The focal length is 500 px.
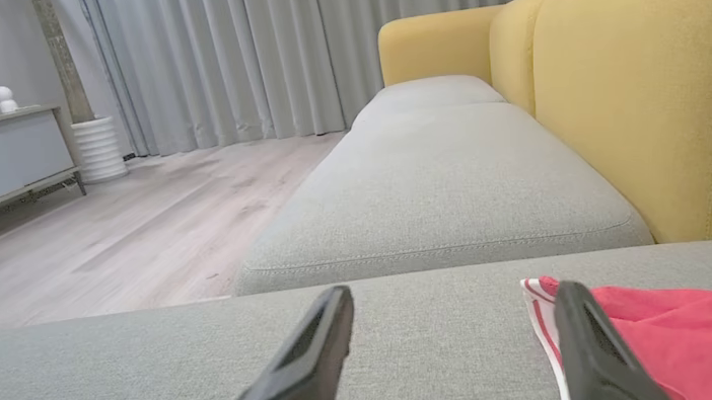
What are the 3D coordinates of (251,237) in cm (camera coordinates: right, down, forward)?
(-36.1, 13.6, 183.7)

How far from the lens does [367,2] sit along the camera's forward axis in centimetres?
357.1

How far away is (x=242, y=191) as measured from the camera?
252.3cm

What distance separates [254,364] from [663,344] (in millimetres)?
256

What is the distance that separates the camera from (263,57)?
3.786m

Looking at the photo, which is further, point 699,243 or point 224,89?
point 224,89

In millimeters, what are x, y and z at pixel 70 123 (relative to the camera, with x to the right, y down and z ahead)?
(-1533, -405, 3069)

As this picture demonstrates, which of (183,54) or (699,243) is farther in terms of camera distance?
(183,54)

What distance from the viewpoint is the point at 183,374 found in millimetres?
351

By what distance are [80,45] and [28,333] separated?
3.791 metres

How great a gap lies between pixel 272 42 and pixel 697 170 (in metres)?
3.516

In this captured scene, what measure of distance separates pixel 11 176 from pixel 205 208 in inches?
38.55

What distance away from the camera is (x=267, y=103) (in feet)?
12.755

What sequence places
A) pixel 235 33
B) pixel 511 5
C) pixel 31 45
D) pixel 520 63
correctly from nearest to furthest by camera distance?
pixel 520 63 < pixel 511 5 < pixel 31 45 < pixel 235 33

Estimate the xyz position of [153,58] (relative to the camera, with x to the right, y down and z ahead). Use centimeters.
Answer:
(-138.9, -97.8, 391.6)

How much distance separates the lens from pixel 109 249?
78.81 inches

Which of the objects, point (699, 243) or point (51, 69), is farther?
point (51, 69)

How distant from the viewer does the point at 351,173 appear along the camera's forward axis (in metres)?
0.892

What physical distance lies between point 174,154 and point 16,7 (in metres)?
1.186

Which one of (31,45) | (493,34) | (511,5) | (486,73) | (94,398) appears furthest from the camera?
(31,45)

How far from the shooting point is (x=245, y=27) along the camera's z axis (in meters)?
3.755

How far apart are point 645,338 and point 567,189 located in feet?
1.506

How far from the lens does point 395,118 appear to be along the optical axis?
4.594 ft
